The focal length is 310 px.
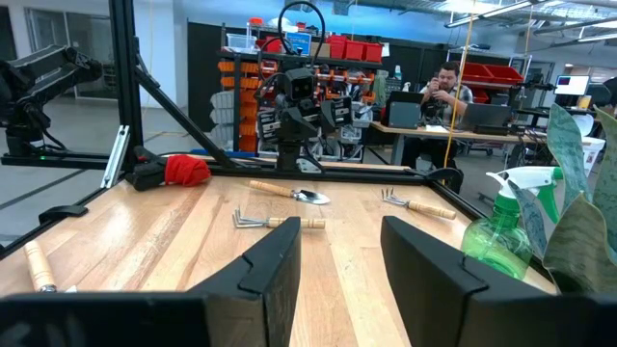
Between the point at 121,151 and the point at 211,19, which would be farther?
the point at 211,19

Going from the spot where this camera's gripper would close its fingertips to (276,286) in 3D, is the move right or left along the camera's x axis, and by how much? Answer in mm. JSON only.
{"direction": "left", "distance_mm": 18}

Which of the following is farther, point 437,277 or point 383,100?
point 383,100

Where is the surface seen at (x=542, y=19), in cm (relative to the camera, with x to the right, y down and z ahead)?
(358.0, -239.0, 474.6)

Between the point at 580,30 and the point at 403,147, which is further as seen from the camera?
the point at 580,30

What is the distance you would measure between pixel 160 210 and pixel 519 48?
6.074m

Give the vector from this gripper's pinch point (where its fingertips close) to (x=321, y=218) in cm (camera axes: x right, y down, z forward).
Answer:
(1.1, 6.1, 46.5)

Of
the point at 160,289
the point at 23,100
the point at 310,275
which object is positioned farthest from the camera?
the point at 23,100

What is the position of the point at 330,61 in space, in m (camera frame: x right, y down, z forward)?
(0.148, -0.818, 2.238)

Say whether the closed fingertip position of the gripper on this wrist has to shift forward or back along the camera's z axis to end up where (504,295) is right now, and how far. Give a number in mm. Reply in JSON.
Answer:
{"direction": "back", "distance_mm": 53}

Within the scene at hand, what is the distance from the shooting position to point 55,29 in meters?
4.847

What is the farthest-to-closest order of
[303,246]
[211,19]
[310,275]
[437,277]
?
[211,19], [303,246], [310,275], [437,277]

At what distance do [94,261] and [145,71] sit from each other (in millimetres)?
437

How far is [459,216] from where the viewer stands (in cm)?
63.1

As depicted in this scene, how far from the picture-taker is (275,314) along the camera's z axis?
6.6 centimetres

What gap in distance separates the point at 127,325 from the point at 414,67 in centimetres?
508.4

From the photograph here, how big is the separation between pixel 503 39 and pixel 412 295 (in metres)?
6.141

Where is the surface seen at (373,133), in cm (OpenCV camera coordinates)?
(53.0, -34.4, 259.0)

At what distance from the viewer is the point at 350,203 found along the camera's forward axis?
2.139 feet

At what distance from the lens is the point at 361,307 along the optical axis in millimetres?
354

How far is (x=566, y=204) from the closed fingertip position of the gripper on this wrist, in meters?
0.179

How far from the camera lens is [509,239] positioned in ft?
1.345

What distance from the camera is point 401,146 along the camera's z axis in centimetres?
255.7

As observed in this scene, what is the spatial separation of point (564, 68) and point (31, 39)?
8.386 metres

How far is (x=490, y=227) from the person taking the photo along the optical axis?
433 mm

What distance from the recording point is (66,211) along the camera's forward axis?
1.633 feet

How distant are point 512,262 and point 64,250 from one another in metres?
0.595
